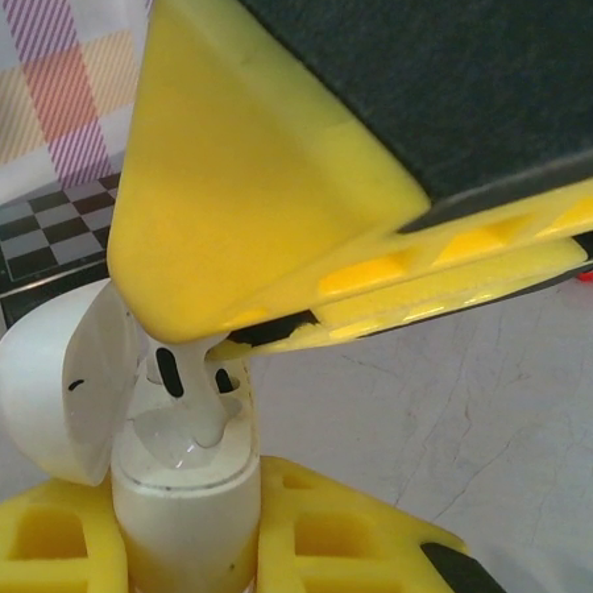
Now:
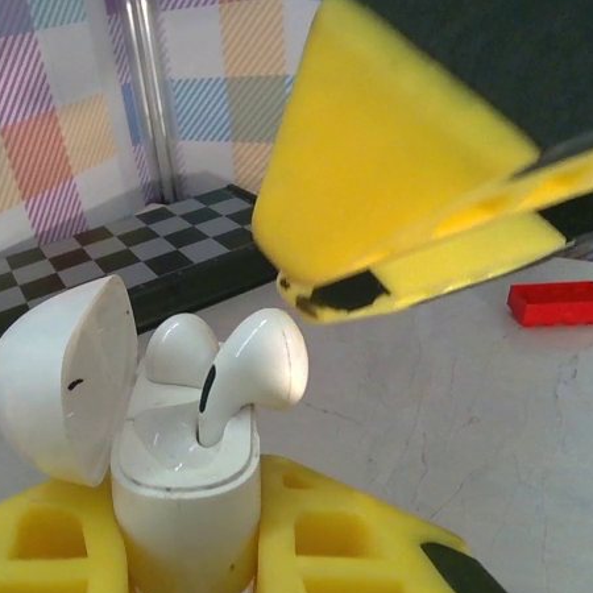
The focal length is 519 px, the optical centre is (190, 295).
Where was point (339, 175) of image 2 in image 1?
moved
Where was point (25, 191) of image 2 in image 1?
[48, 133]
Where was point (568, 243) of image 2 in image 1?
moved
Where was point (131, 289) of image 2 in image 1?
hidden
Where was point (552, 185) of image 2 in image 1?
moved
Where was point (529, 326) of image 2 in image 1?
[586, 280]
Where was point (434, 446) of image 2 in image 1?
[478, 401]
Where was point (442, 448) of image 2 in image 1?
[487, 404]
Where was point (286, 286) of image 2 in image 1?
moved
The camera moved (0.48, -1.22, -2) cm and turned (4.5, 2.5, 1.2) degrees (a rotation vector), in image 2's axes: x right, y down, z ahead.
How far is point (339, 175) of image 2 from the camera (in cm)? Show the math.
In image 1: it moved, so can't triangulate
Estimated depth ≈ 7.2 cm
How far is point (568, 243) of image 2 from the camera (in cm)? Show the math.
In image 1: it moved, so can't triangulate
Estimated depth ≈ 11.7 cm
